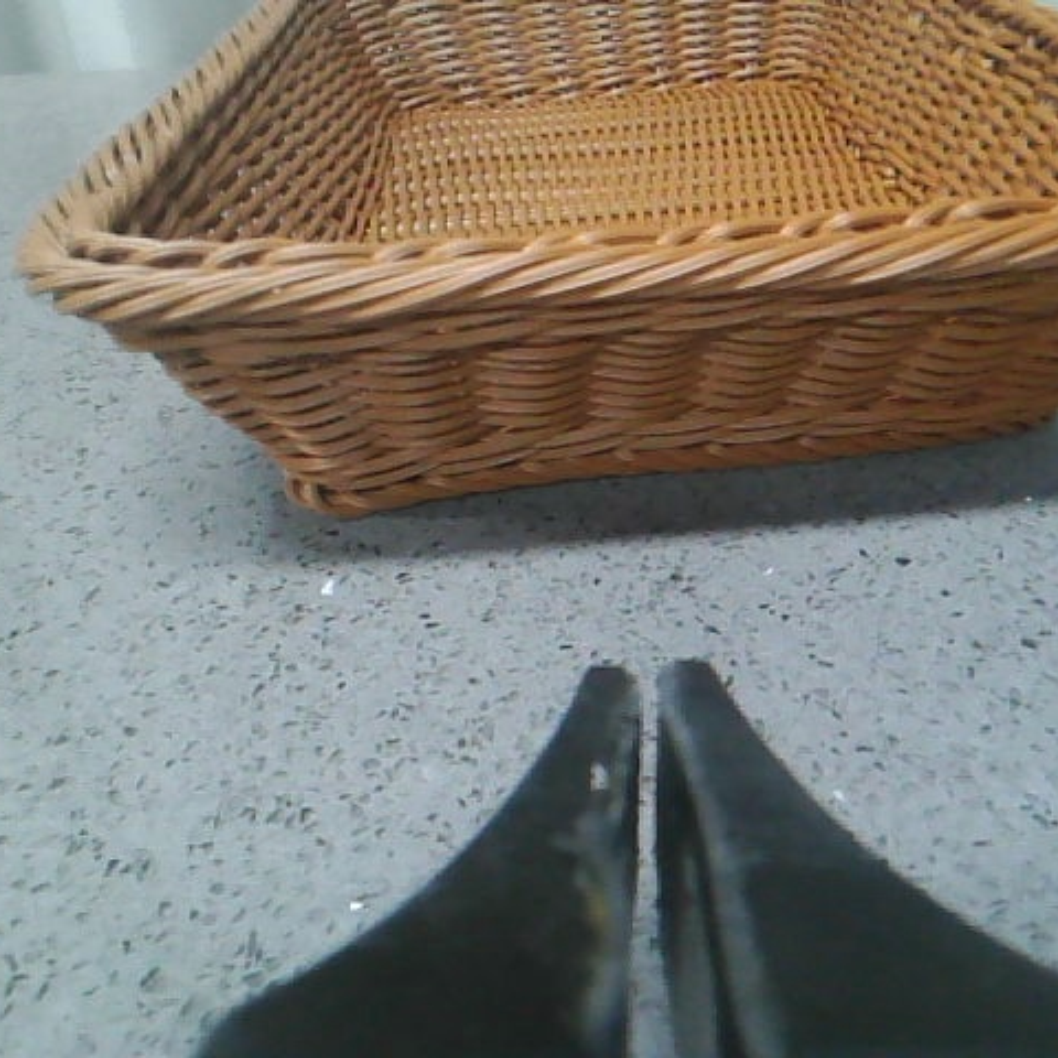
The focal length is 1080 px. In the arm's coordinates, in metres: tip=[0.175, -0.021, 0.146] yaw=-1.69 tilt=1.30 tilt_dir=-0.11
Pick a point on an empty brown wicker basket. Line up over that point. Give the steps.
Empty brown wicker basket: pixel (664, 331)
Going straight down, the gripper lands at: (634, 1007)
Error right in the picture ~ 0.004 m
Error up in the picture ~ 0.097 m
Picture right, in the arm's axes = (cos(yaw), sin(yaw)) = (cos(-1.69), sin(-1.69)) = (-0.119, -0.993)
Picture up, in the arm's axes = (-sin(yaw), cos(yaw)) = (0.993, -0.119)
Move = error right * picture right + error up * picture up = 0.004 * (-0.119, -0.993) + 0.097 * (0.993, -0.119) = (0.096, -0.016) m
Target = tip + move = (0.175, -0.021) + (0.096, -0.016) = (0.271, -0.037) m
Distance to move = sqrt(0.096**2 + (-0.016)**2) = 0.097 m
Lined up to begin with (within 0.02 m)? 0.097 >= 0.02, so no
